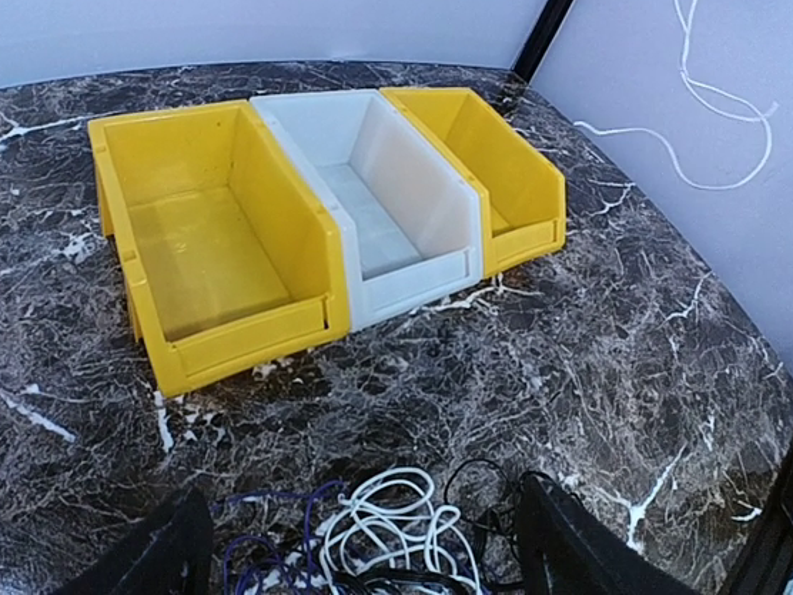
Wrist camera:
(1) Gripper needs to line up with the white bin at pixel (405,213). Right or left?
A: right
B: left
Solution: A
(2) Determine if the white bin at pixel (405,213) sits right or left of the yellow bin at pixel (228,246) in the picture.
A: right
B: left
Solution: A
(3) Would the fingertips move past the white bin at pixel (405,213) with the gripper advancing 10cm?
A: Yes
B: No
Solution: B
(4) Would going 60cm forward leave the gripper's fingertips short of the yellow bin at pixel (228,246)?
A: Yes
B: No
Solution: B
